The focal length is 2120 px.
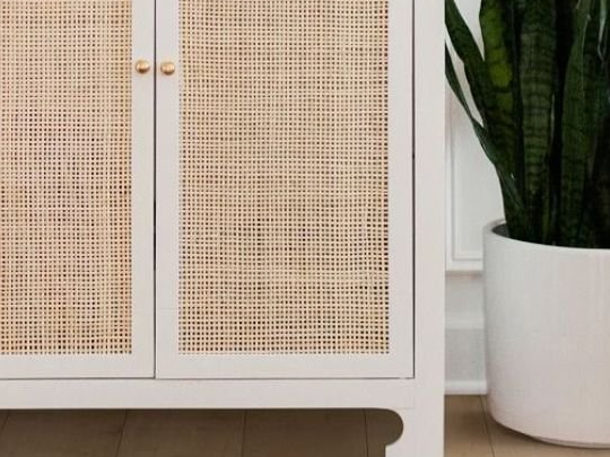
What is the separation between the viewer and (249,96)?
8.49ft

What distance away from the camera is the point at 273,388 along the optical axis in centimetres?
262

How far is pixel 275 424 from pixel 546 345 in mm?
416

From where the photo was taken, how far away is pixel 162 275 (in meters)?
2.60

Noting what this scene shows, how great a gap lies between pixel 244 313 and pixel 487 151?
1.43 ft

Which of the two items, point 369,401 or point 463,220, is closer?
point 369,401

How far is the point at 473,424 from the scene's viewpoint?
2.93 metres

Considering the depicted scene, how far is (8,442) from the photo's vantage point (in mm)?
2821

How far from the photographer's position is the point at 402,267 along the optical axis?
2609 mm

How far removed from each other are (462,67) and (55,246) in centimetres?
72

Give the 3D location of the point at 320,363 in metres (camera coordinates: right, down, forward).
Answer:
(0.02, 0.17, 2.62)

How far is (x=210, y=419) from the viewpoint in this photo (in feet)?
9.74

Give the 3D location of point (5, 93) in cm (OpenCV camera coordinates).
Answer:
(-36, -16, 258)

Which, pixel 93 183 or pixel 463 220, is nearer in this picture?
pixel 93 183

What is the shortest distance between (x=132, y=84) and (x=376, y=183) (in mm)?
321

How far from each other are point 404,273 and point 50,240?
437 millimetres

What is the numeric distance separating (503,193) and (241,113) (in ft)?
1.46

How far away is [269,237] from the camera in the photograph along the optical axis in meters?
2.61

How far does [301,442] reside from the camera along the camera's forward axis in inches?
112

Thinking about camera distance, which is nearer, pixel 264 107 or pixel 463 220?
pixel 264 107

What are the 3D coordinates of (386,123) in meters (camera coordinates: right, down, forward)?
(0.10, -0.13, 2.59)
